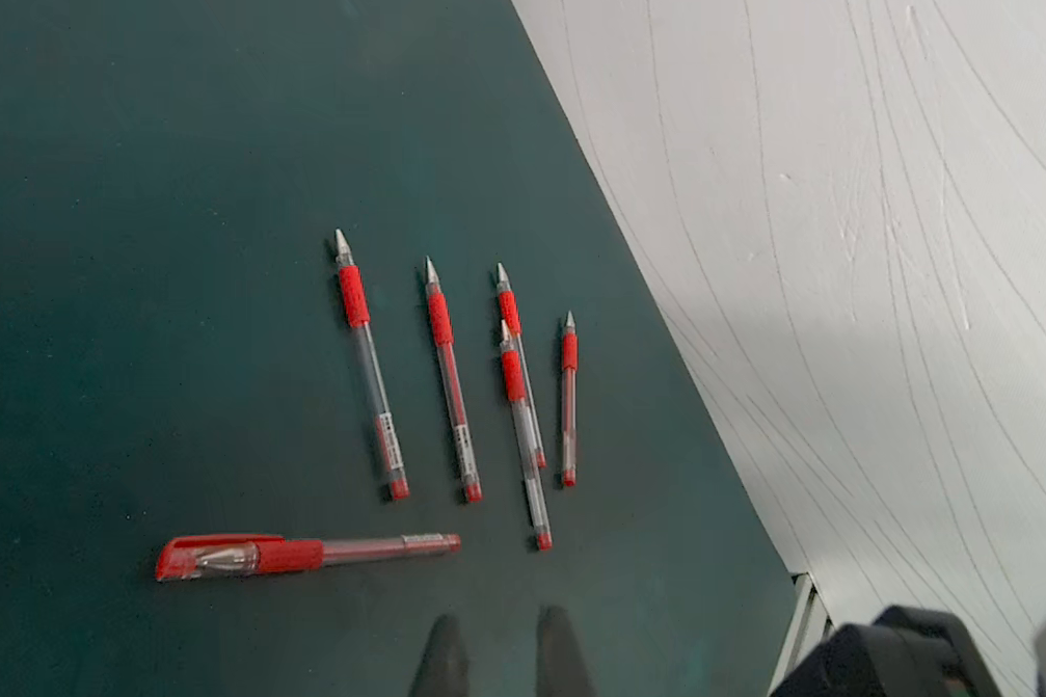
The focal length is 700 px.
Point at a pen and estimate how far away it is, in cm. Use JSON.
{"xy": [346, 260], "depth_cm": 36.8}
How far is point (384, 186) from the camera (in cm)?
43.2
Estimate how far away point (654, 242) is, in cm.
75.0
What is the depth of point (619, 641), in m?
0.414
